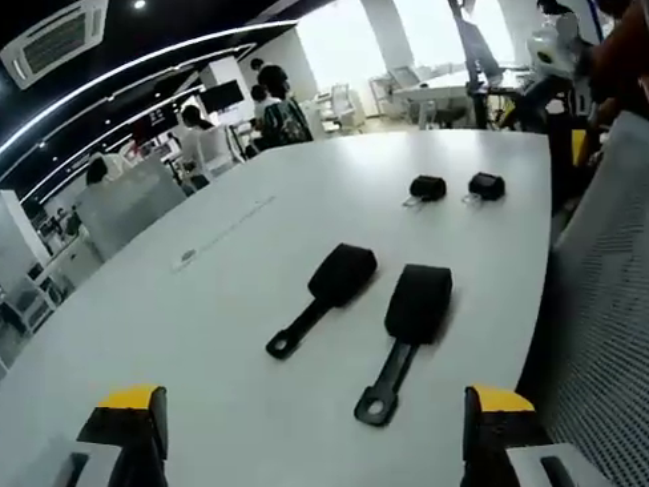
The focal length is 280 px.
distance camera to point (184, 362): 302 millimeters
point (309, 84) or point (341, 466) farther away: Point (309, 84)
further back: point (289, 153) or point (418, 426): Point (289, 153)
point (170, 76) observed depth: 4681 millimeters
